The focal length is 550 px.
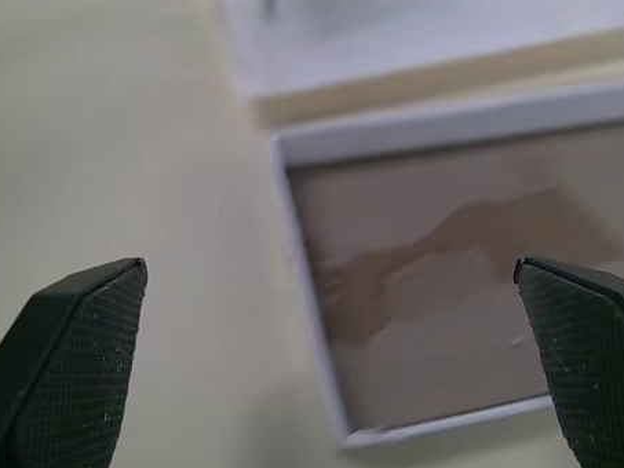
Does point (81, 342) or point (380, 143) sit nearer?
point (81, 342)

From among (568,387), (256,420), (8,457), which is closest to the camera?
(8,457)

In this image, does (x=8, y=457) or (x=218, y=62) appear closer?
(x=8, y=457)

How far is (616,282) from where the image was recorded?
82 millimetres

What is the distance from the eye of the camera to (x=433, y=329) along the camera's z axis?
16.7 centimetres

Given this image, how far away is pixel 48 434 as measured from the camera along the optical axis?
60 mm

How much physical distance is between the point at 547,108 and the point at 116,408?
0.188 meters

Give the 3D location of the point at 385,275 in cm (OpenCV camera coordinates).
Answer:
(2.3, 1.4, 17.7)

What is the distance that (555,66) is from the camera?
23.3 centimetres

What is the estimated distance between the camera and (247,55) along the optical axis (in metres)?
0.227

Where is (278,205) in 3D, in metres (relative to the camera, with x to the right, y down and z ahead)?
(-0.011, -0.010, 0.186)

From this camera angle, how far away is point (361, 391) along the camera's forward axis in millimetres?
155

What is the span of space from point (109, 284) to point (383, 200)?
12.4 centimetres

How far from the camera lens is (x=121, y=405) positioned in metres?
0.084

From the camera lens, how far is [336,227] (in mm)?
184

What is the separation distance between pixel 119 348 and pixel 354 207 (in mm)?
117

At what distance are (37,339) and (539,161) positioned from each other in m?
0.188

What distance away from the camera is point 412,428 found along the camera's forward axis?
14.7 centimetres

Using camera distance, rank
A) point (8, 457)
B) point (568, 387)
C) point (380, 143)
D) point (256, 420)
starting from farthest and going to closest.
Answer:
point (380, 143) → point (256, 420) → point (568, 387) → point (8, 457)

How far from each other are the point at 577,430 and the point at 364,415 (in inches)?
3.00

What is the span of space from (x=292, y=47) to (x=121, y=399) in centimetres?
18.1

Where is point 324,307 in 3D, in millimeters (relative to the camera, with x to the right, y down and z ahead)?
(4, 23, 168)

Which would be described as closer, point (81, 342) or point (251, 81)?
point (81, 342)
